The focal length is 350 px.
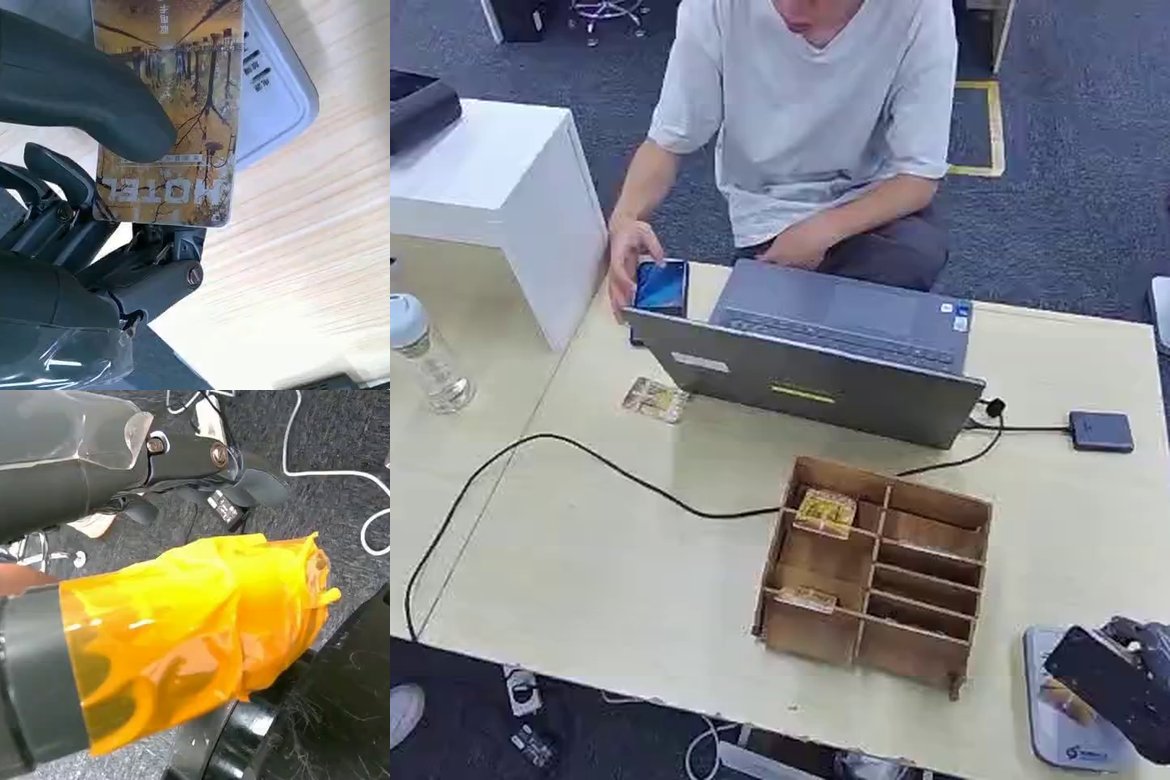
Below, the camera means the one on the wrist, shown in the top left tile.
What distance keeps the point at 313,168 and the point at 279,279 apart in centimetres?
8.9

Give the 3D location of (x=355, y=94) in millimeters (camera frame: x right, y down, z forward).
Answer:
(73, -47, 167)

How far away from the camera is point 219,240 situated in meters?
0.22

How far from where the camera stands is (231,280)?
9.57 inches

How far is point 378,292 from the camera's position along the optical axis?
0.25m

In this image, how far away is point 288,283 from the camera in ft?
0.80

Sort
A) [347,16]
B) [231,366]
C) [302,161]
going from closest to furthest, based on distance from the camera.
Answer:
[347,16] < [302,161] < [231,366]

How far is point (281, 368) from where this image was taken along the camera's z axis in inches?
12.04

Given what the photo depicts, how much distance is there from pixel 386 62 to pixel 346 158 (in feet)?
0.16

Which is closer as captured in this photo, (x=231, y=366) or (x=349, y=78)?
(x=349, y=78)

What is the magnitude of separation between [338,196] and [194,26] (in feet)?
0.42

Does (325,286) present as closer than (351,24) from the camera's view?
No

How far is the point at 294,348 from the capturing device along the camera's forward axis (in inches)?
11.39

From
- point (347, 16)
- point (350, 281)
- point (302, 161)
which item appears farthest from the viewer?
point (350, 281)

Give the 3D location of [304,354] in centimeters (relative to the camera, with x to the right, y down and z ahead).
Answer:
(9.0, 13.1, 29.3)

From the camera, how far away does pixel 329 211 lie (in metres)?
0.21

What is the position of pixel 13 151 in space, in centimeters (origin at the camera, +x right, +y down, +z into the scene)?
(-10.3, -2.5, 19.2)

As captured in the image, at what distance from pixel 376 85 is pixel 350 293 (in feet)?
0.48

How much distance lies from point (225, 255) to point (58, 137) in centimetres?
12.5

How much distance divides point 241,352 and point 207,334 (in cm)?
3.8

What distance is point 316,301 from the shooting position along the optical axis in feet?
0.83

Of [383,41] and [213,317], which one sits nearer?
[383,41]

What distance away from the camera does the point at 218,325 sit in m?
0.27
